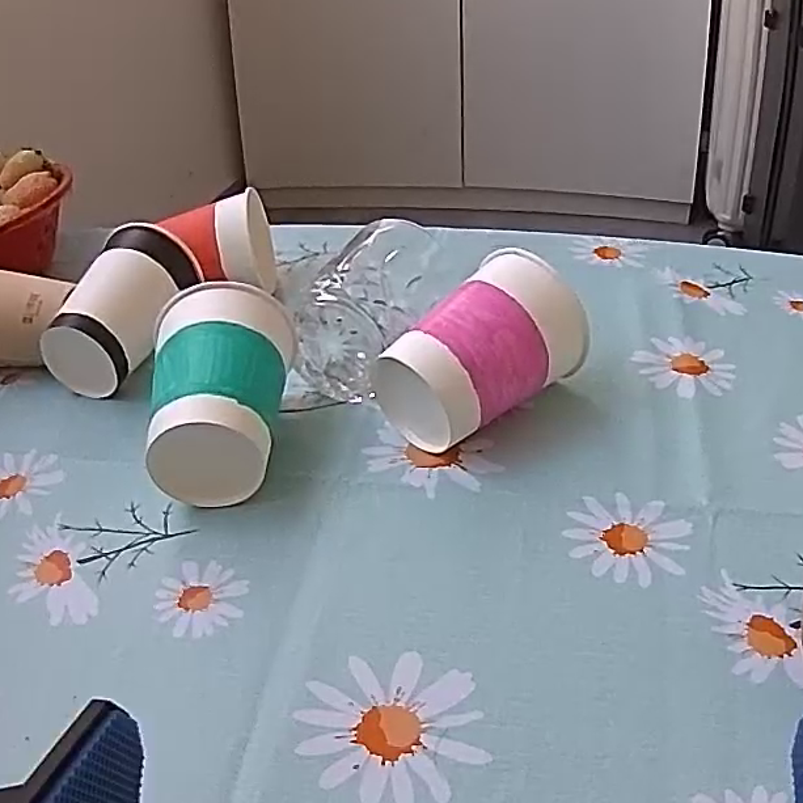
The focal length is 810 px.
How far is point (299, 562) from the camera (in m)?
0.34
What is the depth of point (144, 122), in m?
1.32
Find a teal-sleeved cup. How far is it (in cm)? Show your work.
Location: (224, 337)
Edge pixels: (152, 389), (279, 399)
Apparent size = sqrt((279 - 152)^2 + (399 - 389)^2) = 127 px
Actual size: about 5.9 cm
Depth = focal length * actual size / apparent size = 810 * 5.9 / 127 = 37.6 cm
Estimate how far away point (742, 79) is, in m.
1.30
